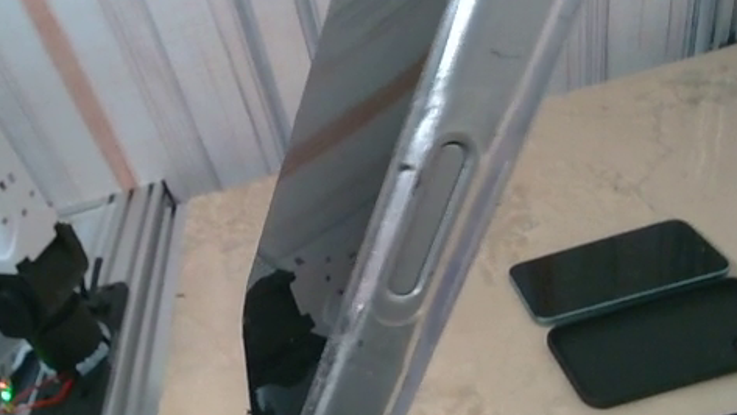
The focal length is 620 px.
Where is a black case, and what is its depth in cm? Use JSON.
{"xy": [652, 348], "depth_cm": 42.4}
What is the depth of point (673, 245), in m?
0.48
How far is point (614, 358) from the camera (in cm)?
42.7
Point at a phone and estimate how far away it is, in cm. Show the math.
Position in the image: (603, 275)
Opposite edges: (521, 299), (711, 243)
Size in pixels = √((711 − 521)² + (299 − 243)²) = 198 px
Actual size ≈ 14.9 cm
Depth = focal length × actual size / size in pixels = 620 × 14.9 / 198 = 46.7 cm
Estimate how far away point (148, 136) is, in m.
0.81
